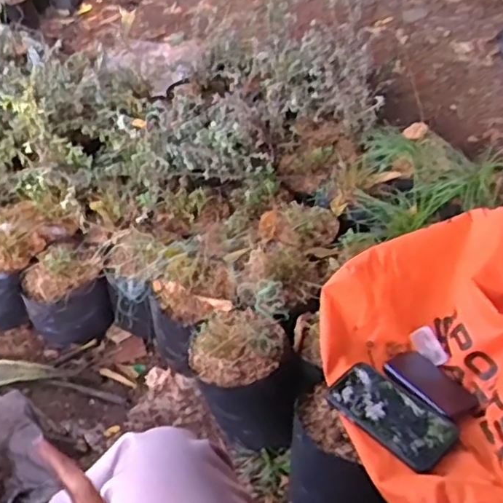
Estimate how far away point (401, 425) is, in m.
0.704
